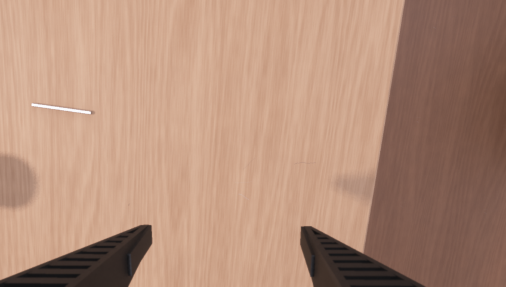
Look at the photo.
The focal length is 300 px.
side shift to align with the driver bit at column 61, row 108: Left: 5.3 inches.
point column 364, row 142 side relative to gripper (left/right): Right.
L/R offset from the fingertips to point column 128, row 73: Left: 3.3 inches.
